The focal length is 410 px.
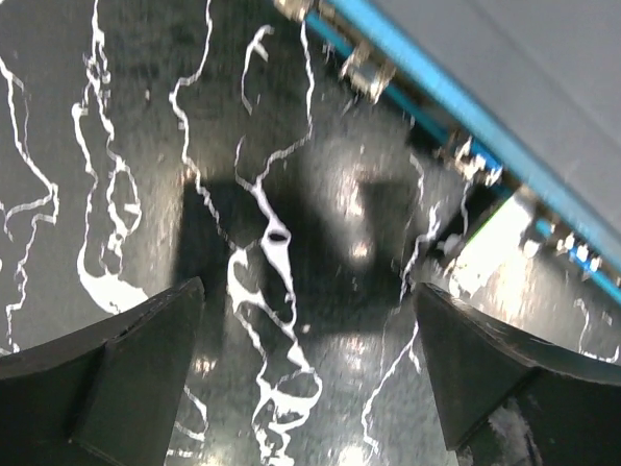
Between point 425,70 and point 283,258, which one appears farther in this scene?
point 283,258

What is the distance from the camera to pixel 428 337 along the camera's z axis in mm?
134

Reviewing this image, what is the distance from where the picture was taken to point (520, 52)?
0.328 ft

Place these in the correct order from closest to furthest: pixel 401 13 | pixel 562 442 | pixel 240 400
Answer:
pixel 562 442
pixel 401 13
pixel 240 400

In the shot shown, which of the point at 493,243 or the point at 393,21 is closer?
the point at 393,21

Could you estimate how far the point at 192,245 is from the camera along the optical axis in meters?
0.149

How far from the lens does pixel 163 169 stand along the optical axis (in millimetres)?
143

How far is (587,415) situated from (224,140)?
12.4 cm

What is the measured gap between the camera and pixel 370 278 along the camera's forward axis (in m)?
0.154

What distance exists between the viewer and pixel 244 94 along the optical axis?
139 mm

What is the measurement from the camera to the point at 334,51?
0.138m

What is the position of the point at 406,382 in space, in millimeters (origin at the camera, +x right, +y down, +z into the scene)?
(39, 61, 164)

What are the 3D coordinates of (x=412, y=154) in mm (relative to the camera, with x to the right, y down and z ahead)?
(36, -28, 146)

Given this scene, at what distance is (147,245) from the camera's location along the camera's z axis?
0.485ft

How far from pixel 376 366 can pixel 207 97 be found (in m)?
0.119

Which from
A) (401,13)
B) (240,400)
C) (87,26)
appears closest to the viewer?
(401,13)

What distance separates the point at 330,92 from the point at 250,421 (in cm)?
13.1

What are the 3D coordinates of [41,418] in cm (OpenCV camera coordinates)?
(-4.2, 2.9, 6.2)

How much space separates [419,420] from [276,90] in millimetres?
142

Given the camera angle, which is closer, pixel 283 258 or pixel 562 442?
pixel 562 442

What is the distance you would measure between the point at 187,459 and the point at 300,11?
0.170m

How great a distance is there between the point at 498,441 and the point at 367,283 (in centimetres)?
7.6

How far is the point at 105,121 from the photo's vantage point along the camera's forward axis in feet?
0.455
